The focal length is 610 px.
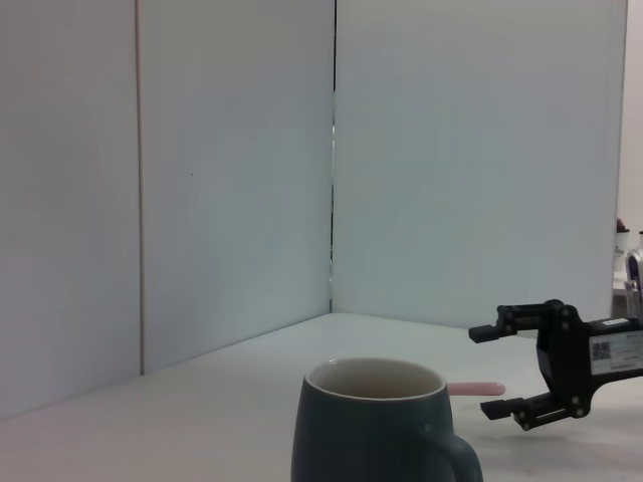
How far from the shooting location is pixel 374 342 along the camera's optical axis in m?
0.790

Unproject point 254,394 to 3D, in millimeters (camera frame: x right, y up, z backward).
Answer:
(-57, -144, -586)

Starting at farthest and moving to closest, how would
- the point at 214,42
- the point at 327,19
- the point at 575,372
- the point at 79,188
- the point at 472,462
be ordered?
the point at 327,19 → the point at 214,42 → the point at 79,188 → the point at 575,372 → the point at 472,462

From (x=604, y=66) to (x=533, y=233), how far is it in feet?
0.735

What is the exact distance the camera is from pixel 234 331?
775 millimetres

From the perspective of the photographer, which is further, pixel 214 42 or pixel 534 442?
pixel 214 42

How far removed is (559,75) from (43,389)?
698 mm

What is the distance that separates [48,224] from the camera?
0.540m

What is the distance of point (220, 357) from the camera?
0.716m

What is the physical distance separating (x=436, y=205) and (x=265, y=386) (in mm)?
413

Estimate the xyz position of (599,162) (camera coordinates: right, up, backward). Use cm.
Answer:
(35.8, 10.3, -77.8)

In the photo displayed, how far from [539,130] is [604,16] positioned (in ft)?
0.503

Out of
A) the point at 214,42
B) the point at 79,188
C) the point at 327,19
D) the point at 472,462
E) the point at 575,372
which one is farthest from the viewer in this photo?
the point at 327,19

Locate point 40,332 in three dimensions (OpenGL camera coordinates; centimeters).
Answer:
(-23.9, -7.8, -53.9)

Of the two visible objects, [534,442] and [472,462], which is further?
[534,442]

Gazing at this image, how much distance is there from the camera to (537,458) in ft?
1.481

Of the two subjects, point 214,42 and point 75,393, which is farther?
point 214,42

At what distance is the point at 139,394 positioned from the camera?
0.586 m

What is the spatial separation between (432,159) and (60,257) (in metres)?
0.541

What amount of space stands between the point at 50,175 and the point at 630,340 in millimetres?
489

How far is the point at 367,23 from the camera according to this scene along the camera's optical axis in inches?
36.76

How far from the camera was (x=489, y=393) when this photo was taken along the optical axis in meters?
0.555

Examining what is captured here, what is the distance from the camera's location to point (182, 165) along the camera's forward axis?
0.678 m
